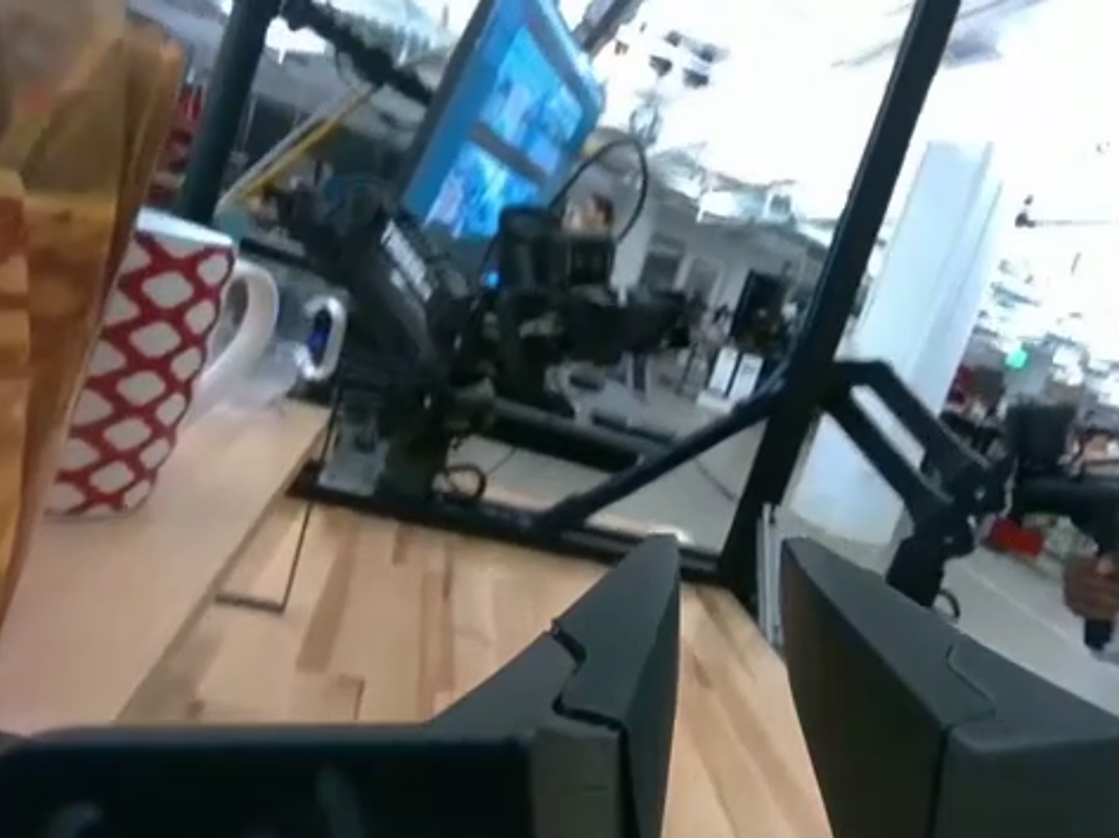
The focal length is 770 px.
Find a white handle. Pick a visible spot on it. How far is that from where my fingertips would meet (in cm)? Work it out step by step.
Where the fingertips would meet: pixel (732, 568), depth ≈ 11.0 cm
White handle: pixel (233, 365), depth ≈ 34.4 cm
Ahead = object depth − fingertip depth = 34.4 − 11.0 = 23.4 cm
Right of the fingertips ≈ -20.4 cm
Down from the fingertips ≈ -5.0 cm
Distance = √(ahead² + right² + down²) = √(23.4² + (-20.4)² + (-5.0)²) = 31.4 cm
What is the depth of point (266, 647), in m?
0.44
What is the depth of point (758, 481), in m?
0.85
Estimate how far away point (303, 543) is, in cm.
58.7
